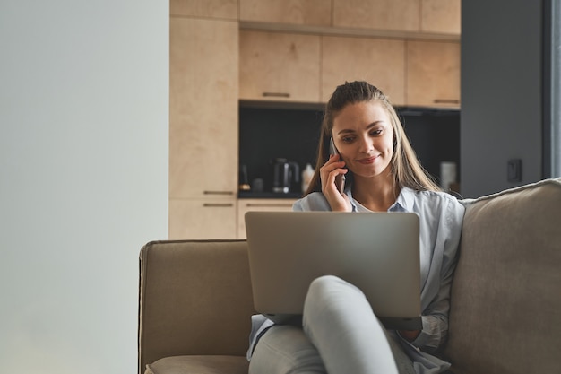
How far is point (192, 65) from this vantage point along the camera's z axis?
175 inches

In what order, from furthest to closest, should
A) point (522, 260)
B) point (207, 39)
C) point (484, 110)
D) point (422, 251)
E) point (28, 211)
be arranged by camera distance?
point (207, 39) → point (484, 110) → point (28, 211) → point (422, 251) → point (522, 260)

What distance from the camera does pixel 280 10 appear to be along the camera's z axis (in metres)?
4.51

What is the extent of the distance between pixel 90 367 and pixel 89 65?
1.12 meters

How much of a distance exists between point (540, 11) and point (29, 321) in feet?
7.61

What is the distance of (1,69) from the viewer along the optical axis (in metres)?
2.50

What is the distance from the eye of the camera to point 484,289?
1.45 meters

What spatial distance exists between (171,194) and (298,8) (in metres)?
1.48

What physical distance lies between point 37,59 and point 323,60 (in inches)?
99.7

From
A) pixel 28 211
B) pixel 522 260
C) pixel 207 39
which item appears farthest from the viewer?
pixel 207 39

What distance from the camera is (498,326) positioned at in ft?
4.53

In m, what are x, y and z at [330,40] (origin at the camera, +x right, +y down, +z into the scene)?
(0.34, -1.01, 4.75)

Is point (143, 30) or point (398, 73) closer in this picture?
point (143, 30)

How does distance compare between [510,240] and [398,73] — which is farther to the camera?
[398,73]

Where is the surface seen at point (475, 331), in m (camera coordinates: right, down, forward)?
(0.42, 0.31, 1.48)

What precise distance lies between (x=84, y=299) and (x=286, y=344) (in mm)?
1449

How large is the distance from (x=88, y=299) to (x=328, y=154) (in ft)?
3.69

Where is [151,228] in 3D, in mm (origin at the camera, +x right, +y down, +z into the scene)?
(-484, 155, 2590)

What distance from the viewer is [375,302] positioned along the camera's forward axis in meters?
1.34

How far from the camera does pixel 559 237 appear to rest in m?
1.25

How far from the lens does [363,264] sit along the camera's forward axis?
133 centimetres

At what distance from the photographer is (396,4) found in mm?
4676

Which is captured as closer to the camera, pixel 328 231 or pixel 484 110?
pixel 328 231
